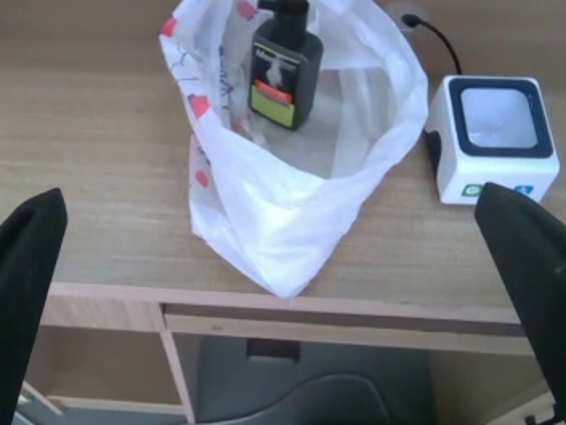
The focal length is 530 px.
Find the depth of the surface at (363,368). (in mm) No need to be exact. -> The surface at (363,368) sits about 1154 mm away.
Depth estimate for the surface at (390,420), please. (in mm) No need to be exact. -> The depth is 1095 mm.
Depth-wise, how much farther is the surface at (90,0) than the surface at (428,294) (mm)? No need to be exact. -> 187 mm more distance.
